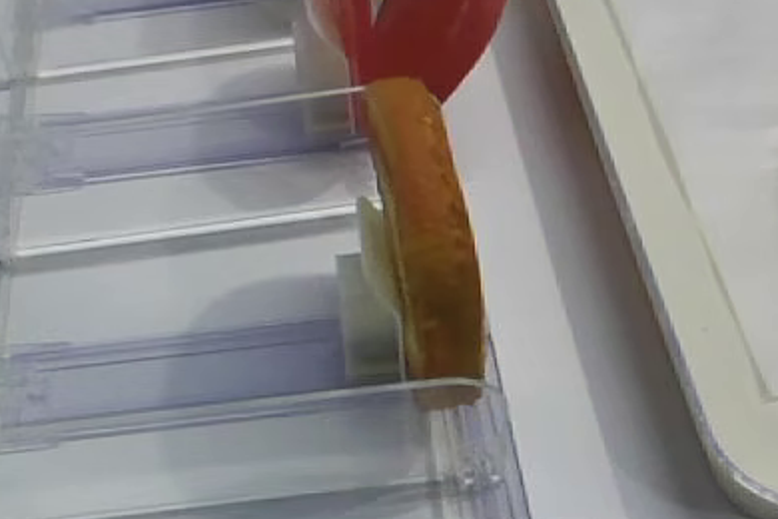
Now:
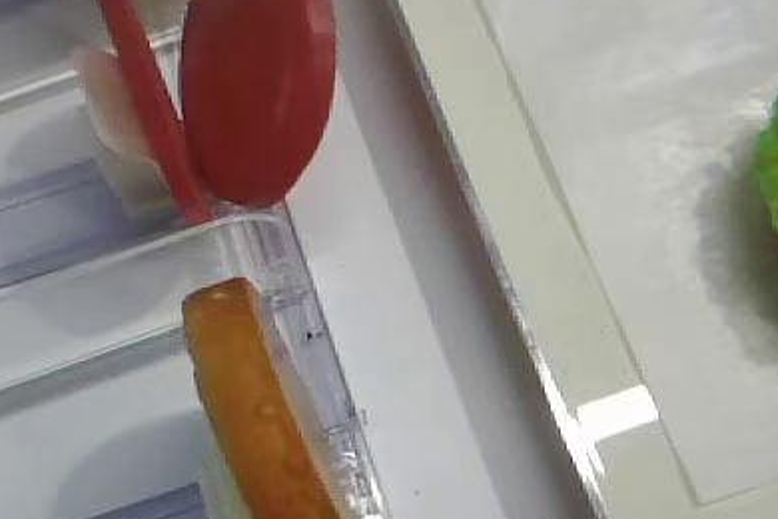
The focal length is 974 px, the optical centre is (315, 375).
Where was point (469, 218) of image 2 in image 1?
[592, 175]
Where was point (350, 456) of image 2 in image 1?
hidden
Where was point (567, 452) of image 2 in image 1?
[653, 345]
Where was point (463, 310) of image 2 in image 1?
[576, 236]
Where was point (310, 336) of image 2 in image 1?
hidden
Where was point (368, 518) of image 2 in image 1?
hidden
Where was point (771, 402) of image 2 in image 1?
out of view
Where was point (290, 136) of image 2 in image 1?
[461, 47]
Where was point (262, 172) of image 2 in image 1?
[431, 80]
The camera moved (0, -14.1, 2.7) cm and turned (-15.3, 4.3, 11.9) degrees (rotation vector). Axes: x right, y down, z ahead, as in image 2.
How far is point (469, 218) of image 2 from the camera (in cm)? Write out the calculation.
In image 1: (592, 175)
Lens distortion: small
With the camera's turn undone = (592, 175) rotated by (15.3, -4.3, -11.9) degrees = (460, -163)
Disparity in y = -163 − 218 = -381 px
Pixels from centre = -163 − 375 = -538 px
Depth = (focal length × move down − pixels from centre × move ahead) ÷ disparity = (974 × (-14.1) − (-538) × 2.7) ÷ (-381) = (-13733.4 − (-1452.6)) ÷ (-381) = -12280.8 ÷ (-381) = 32.2 cm
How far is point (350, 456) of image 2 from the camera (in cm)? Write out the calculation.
In image 1: hidden, so can't triangulate
Depth by eye ≈ 30.2 cm
